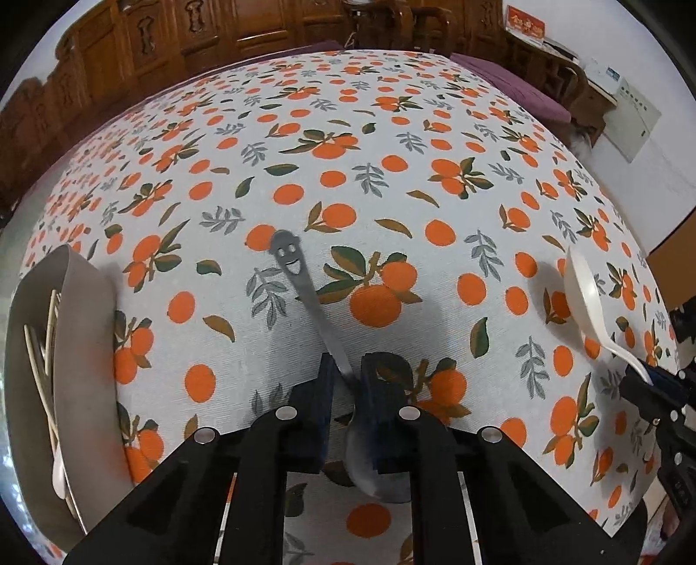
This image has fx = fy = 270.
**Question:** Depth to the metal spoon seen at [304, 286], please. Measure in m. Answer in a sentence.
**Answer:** The range from the camera to the metal spoon seen at [304, 286] is 0.148 meters.

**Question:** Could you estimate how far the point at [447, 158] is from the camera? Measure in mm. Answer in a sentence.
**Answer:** The point at [447, 158] has a depth from the camera of 201 millimeters.

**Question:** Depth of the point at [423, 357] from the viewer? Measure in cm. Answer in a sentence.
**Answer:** The point at [423, 357] lies at roughly 13.2 centimeters from the camera.

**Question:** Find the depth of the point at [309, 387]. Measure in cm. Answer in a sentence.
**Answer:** From where the picture was taken, the point at [309, 387] is about 9.5 centimeters away.

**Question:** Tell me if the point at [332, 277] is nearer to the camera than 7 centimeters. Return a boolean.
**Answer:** false

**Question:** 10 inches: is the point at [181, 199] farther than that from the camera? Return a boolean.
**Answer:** false

